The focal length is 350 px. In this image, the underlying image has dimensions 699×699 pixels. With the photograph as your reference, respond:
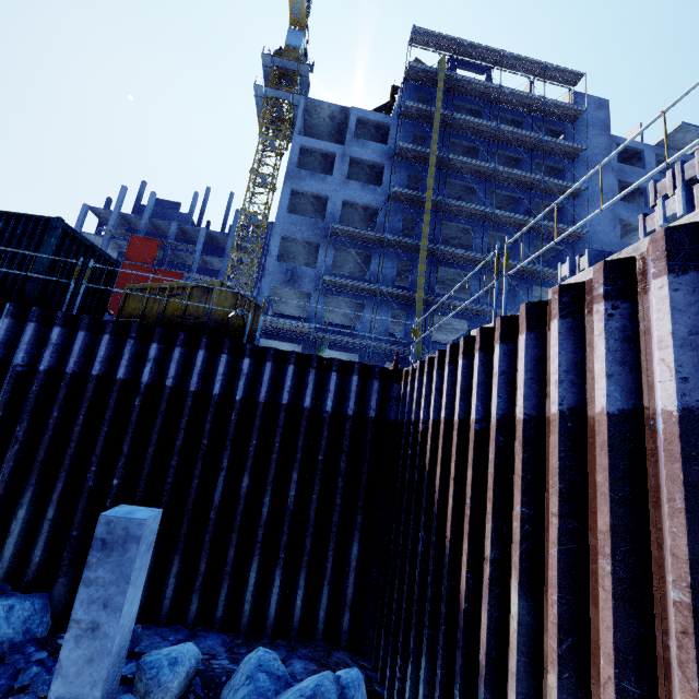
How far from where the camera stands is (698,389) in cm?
207

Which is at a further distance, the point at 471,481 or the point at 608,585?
the point at 471,481

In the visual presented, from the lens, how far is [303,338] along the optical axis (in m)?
24.1

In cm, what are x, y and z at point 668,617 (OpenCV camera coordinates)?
(189, 159, 207)

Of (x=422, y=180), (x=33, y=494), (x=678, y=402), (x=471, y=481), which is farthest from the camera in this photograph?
(x=422, y=180)

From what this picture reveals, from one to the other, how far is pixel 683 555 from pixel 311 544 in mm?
6640

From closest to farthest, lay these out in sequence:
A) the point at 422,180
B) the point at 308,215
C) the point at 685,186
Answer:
1. the point at 685,186
2. the point at 422,180
3. the point at 308,215

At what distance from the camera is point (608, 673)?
224 centimetres

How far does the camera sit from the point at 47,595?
646cm

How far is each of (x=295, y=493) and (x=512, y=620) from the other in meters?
5.04

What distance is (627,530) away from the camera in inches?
92.3

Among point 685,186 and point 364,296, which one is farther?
point 364,296

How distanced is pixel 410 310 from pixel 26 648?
77.9 ft

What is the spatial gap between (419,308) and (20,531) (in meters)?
20.6

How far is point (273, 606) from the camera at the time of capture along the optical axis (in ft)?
22.7

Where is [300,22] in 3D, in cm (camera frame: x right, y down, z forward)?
(-608, -4092, 4372)

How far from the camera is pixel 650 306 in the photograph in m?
2.52

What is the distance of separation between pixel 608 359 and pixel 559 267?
6.57 meters

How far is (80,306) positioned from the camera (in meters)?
10.0

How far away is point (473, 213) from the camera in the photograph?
2750 centimetres

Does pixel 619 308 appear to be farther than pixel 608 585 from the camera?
Yes

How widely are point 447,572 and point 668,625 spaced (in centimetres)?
284

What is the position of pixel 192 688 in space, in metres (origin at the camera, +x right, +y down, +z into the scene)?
(-2.27, 4.91, 5.06)
